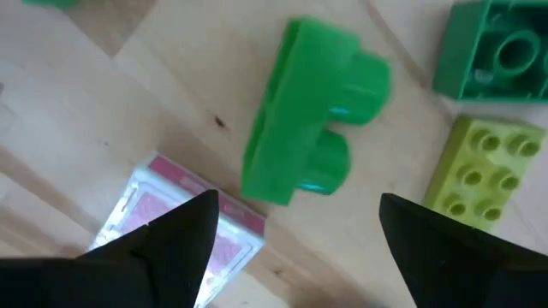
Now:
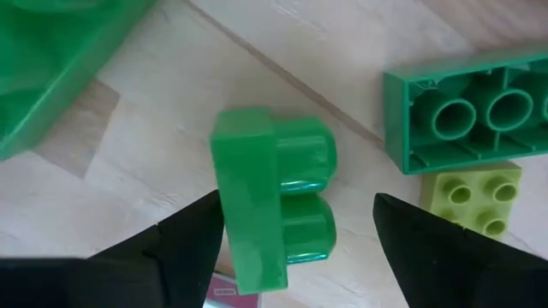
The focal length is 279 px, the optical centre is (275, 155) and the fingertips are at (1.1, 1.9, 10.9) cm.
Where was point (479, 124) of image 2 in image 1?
[534, 67]
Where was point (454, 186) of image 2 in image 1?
[486, 134]
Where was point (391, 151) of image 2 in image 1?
[441, 83]
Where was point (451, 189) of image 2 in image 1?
[483, 136]
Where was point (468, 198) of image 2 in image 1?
[496, 147]
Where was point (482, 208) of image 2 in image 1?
[501, 165]
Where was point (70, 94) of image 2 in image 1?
out of view
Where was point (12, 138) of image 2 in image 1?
out of view
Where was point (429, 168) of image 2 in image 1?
[481, 98]
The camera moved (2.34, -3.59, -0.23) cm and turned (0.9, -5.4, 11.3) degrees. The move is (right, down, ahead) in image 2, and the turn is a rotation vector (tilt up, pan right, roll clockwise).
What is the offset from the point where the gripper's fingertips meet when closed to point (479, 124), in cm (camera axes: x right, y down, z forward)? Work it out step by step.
In image 1: (534, 67)
Lens distortion: small
Corrected for the turn = (534, 67) rotated by (-0.9, 5.4, -11.3) degrees = (561, 8)
Parallax in y = 8 - 124 = -116 px
Pixels from centre = 8 - 155 = -147 px
Depth = (focal length * move down - pixels from centre * move ahead) / parallax = (279 * (-3.59) - (-147) * (-0.23)) / (-116) = (-1001.61 - 33.81) / (-116) = -1035.42 / (-116) = 8.9 cm
Right of the camera = (x - centre x) * depth / focal length = (479 - 275) * 8.9 / 279 = 6.5 cm
Down from the camera = (y - centre y) * depth / focal length = (124 - 155) * 8.9 / 279 = -1.0 cm
Offset = (right, down, depth) - fingertips = (6.5, -1.0, 8.9) - (1.1, 1.9, 10.9) = (5.4, -2.9, -2.0) cm
Would closing now pinch that exact spot? no
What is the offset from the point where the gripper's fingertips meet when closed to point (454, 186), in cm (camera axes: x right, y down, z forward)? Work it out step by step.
In image 1: (486, 134)
Lens distortion: small
Corrected for the turn = (486, 134) rotated by (-0.9, 5.4, -11.3) degrees = (521, 90)
Parallax in y = 90 - 186 = -96 px
Pixels from centre = 90 - 155 = -65 px
Depth = (focal length * move down - pixels from centre * move ahead) / parallax = (279 * (-3.59) - (-65) * (-0.23)) / (-96) = (-1001.61 - 14.95) / (-96) = -1016.56 / (-96) = 10.6 cm
Right of the camera = (x - centre x) * depth / focal length = (454 - 275) * 10.6 / 279 = 6.8 cm
Down from the camera = (y - centre y) * depth / focal length = (186 - 155) * 10.6 / 279 = 1.2 cm
Offset = (right, down, depth) - fingertips = (6.8, 1.2, 10.6) - (1.1, 1.9, 10.9) = (5.7, -0.7, -0.3) cm
Would closing now pinch that exact spot? no
